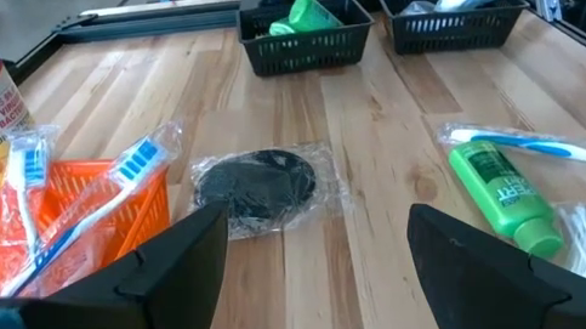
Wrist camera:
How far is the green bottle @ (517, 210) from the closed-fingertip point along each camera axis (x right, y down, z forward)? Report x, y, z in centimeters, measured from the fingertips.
(13.9, 1.4, 14.0)
